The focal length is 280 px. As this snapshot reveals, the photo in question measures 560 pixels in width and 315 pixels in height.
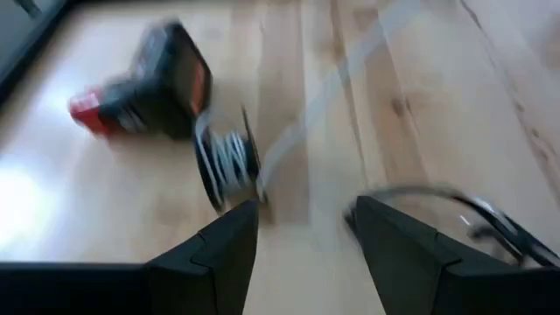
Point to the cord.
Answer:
(337, 83)

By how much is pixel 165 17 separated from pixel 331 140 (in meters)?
0.30

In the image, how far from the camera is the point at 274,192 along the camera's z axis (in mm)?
217

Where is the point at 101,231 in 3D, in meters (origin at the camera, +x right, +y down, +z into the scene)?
(-0.139, 0.055, 0.217)

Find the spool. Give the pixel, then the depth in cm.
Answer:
(229, 166), 18.5 cm

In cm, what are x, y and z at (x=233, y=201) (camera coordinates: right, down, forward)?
(-3.7, 3.2, 21.5)

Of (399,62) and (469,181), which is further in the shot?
(399,62)

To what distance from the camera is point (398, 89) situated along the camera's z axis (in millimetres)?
260

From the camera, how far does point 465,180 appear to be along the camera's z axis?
0.20 metres

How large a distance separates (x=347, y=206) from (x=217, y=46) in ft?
0.79

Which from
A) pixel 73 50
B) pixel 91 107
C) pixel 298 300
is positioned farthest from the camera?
pixel 73 50

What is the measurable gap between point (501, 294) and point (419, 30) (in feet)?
1.06

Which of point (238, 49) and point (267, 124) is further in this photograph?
point (238, 49)

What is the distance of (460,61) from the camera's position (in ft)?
0.88

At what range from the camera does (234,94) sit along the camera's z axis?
282mm

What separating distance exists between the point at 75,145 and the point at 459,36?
39.8 cm

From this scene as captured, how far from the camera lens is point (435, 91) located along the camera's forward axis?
0.830 ft

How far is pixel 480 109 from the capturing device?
23.6 centimetres

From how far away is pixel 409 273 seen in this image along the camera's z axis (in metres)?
0.07
